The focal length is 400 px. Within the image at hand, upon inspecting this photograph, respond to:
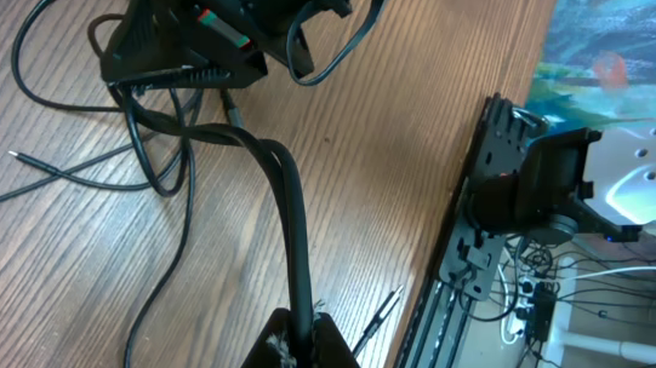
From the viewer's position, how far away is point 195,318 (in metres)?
0.345

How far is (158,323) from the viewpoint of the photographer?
333 millimetres

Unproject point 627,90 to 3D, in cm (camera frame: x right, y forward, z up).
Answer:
(69.1, 94.3, 21.7)

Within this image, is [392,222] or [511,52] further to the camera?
[511,52]

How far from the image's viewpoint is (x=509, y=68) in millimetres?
546

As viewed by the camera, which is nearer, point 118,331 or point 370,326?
point 118,331

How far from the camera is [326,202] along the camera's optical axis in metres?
0.412

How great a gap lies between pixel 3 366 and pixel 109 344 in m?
0.075

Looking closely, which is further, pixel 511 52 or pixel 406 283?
pixel 511 52

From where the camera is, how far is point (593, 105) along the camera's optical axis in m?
1.025

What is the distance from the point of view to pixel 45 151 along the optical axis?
32.2 cm

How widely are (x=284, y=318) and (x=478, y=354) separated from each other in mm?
1550

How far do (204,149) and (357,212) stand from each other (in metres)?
0.170

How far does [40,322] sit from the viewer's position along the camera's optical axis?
0.985ft

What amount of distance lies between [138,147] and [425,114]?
12.56 inches

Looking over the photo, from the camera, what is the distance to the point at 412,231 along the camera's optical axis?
44.5 centimetres

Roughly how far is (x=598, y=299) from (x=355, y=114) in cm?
172.8

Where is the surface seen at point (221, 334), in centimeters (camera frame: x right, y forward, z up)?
(-9.7, 35.1, -13.7)

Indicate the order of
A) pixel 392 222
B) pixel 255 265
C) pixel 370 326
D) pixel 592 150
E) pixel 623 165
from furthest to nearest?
pixel 392 222 > pixel 370 326 > pixel 255 265 > pixel 592 150 > pixel 623 165

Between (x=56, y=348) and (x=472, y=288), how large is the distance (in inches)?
15.61

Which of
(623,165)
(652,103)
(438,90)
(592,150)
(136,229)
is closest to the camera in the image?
(623,165)

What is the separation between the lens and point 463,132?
498 mm

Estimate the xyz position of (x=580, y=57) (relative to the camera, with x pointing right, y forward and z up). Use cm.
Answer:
(57.3, 92.5, 28.9)
